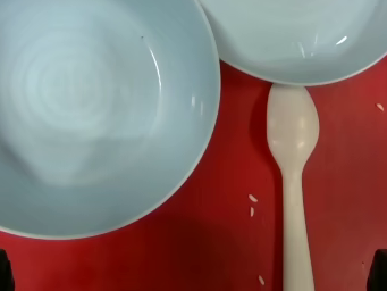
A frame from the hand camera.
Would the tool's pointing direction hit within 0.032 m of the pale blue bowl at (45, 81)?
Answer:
no
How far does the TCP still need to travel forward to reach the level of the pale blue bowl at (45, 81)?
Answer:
0.099 m
